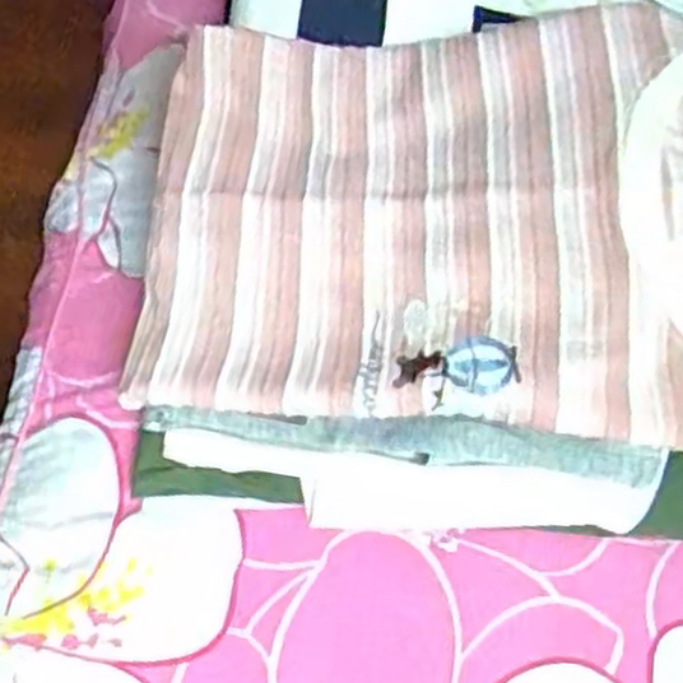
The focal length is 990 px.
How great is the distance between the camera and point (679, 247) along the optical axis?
51.4 centimetres

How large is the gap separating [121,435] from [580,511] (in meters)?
0.253

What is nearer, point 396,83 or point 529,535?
point 529,535

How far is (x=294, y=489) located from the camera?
0.527 meters

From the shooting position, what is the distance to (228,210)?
0.552 metres

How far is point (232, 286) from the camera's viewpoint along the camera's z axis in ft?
1.737

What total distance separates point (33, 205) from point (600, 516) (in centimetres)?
108.6

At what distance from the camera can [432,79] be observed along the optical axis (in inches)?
22.52

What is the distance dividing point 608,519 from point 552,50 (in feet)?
0.855

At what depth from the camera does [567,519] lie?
506 millimetres

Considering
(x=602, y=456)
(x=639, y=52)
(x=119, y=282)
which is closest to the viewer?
(x=602, y=456)

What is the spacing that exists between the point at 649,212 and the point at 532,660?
0.784 feet

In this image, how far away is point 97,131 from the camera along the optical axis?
0.684m

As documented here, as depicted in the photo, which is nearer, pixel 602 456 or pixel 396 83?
pixel 602 456

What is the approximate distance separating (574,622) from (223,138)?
327 millimetres

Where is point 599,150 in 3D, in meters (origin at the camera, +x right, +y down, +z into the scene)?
(0.139, -0.102, 0.524)

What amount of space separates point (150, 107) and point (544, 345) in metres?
0.355

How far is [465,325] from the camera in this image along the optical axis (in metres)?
0.509

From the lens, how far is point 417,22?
2.104ft

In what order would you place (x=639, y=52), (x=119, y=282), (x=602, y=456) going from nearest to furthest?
(x=602, y=456) < (x=639, y=52) < (x=119, y=282)

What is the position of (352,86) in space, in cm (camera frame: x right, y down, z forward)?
(0.6, -15.1, 58.1)

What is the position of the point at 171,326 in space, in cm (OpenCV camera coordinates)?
(-8.9, -0.8, 52.1)
